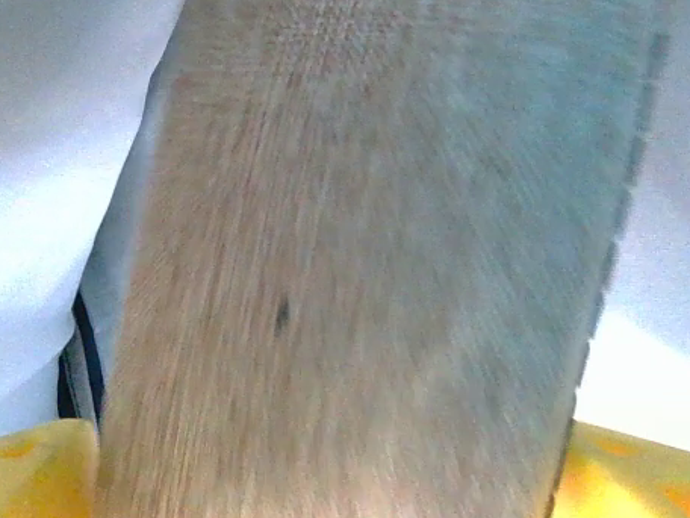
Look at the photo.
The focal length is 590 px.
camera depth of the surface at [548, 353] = 2.8 inches
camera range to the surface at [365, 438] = 2.8 inches
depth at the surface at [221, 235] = 3.0 inches
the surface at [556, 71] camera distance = 2.8 inches
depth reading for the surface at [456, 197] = 2.8 inches
